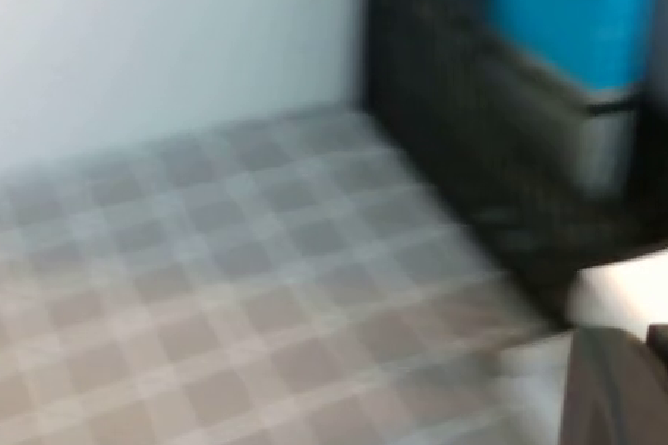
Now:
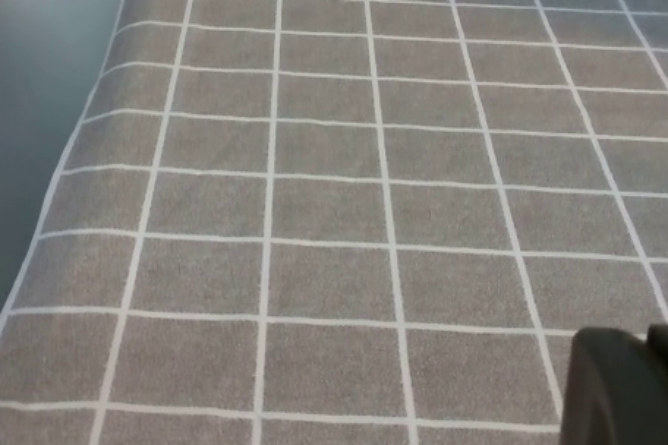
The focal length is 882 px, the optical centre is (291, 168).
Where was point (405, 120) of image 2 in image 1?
out of view
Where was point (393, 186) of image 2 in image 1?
out of view
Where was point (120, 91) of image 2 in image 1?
out of view
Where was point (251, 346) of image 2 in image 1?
out of view
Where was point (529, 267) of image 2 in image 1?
out of view
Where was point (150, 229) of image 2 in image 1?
out of view
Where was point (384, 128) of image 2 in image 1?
out of view
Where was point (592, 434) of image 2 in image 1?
on the gripper
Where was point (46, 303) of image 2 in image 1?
out of view
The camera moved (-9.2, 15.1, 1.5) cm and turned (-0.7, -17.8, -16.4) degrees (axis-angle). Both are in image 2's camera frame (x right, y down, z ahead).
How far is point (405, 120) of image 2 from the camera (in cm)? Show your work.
Same point in image 1: out of view, so can't triangulate
Depth: about 34.7 cm
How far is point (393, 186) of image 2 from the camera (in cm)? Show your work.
Same point in image 1: out of view, so can't triangulate
Depth: about 31.6 cm
